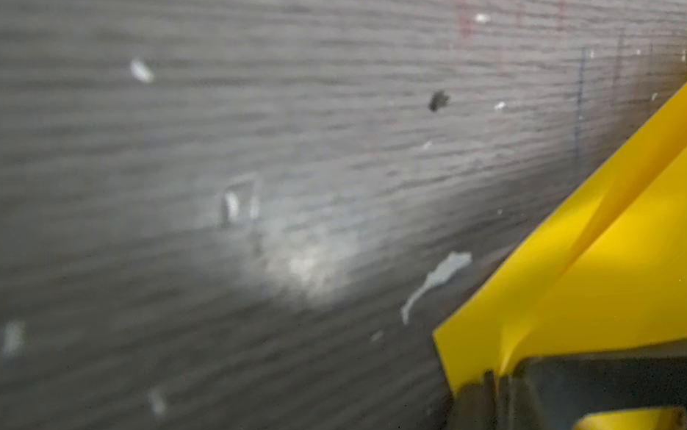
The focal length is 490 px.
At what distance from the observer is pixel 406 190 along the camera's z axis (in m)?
0.08

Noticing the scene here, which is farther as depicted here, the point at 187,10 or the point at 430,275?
the point at 430,275

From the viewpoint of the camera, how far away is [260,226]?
0.07m

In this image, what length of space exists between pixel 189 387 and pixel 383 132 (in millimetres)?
37

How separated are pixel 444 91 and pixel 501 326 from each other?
4.5 centimetres

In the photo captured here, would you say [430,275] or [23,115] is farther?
[430,275]

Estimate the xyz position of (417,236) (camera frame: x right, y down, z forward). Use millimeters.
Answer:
(13, 3, 81)

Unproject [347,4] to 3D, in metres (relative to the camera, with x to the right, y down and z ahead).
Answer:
(0.001, -0.026, 0.063)

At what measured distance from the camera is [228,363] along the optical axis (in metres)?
0.07

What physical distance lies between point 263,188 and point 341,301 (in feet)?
0.07

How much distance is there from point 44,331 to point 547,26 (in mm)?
81

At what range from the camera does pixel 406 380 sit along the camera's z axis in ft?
0.29

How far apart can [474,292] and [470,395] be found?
1.6 centimetres

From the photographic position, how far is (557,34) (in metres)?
0.09

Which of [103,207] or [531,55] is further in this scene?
[531,55]

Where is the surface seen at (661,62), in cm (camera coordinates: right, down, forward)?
(8.2, -3.6, 10.9)

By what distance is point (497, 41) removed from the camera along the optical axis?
78 mm

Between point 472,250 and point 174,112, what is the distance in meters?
0.05

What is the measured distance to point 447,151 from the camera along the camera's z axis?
0.08 metres

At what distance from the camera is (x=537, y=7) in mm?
81

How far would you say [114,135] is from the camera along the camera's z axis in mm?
56
